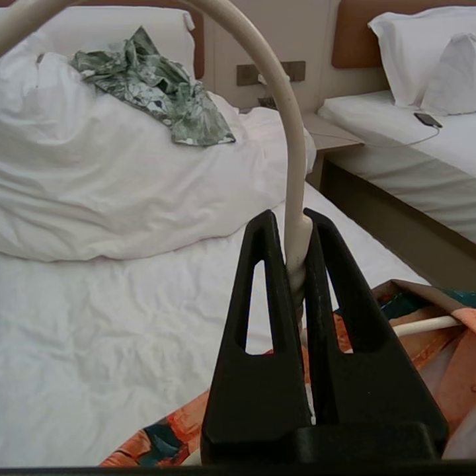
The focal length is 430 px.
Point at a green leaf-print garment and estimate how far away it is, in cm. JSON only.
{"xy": [157, 86], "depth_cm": 95.2}
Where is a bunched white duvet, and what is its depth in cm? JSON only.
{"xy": [59, 179], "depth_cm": 88.1}
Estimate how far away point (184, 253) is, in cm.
96.1
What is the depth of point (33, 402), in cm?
64.2
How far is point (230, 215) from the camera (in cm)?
100.1
